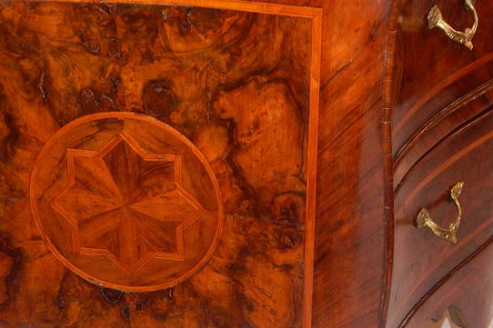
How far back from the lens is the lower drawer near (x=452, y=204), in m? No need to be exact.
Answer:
2.0
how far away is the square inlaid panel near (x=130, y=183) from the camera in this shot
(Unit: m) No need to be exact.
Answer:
1.7
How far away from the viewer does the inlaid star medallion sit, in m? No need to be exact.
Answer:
1.7
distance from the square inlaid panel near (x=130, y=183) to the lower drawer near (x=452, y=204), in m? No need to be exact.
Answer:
0.5
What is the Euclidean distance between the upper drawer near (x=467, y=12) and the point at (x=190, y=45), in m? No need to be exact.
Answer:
0.4
